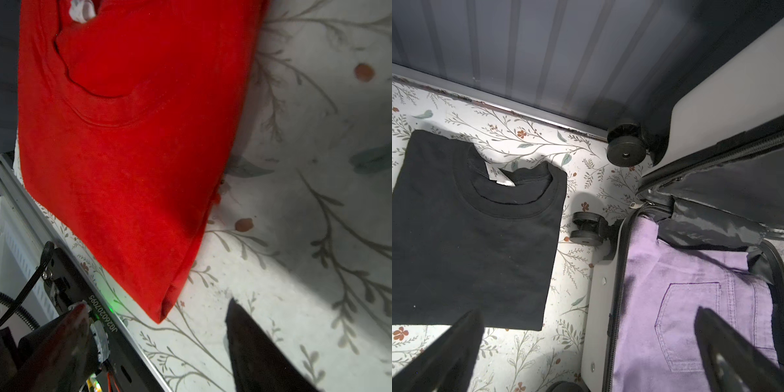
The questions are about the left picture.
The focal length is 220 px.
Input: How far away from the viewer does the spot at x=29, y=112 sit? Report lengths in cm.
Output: 20.0 cm
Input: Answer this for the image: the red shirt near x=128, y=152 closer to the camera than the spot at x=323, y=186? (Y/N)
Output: N
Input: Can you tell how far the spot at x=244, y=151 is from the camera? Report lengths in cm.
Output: 13.8 cm
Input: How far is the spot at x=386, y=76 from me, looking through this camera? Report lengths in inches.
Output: 4.2 in
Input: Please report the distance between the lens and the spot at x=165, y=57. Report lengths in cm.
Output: 12.8 cm
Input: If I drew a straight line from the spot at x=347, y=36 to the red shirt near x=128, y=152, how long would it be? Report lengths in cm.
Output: 12.9 cm
